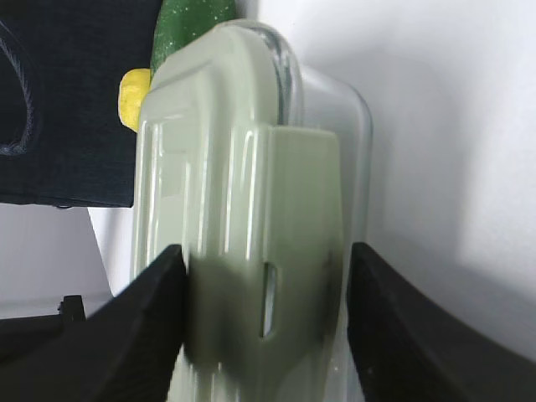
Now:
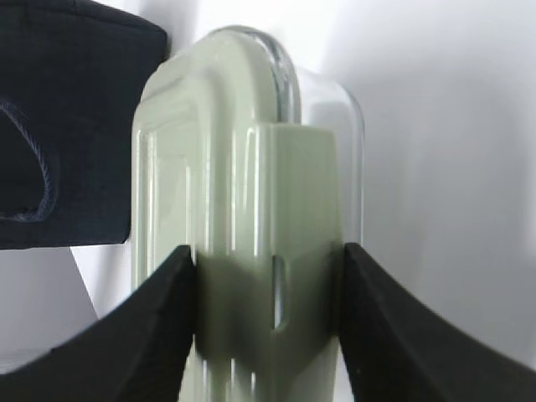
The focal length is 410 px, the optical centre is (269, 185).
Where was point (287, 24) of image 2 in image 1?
out of view
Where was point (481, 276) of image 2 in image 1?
[412, 211]
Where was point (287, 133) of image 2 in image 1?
moved
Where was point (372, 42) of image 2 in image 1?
out of view
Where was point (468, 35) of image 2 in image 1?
out of view
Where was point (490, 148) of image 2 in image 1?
[429, 61]
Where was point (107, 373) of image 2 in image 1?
on the gripper
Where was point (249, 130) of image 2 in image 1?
moved
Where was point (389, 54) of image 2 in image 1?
out of view
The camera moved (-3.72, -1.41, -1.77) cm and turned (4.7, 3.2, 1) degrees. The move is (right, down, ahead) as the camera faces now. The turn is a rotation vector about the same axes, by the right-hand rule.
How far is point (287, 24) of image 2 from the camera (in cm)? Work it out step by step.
Same point in image 1: out of view, so can't triangulate
Estimated depth: about 24.2 cm
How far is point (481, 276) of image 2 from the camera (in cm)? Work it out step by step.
Same point in image 1: (412, 211)
Lens distortion: small
With the camera's turn undone = (412, 211) rotated by (-4.7, -3.2, -1) degrees = (389, 242)
Parallax in x = 389 - 481 = -92 px
Pixels from centre = 389 - 269 = 120 px
Depth = (focal length * move right - pixels from centre * move ahead) / parallax = (410 * (-3.72) - 120 * (-1.77)) / (-92) = (-1525.2 - (-212.4)) / (-92) = -1312.8 / (-92) = 14.3 cm
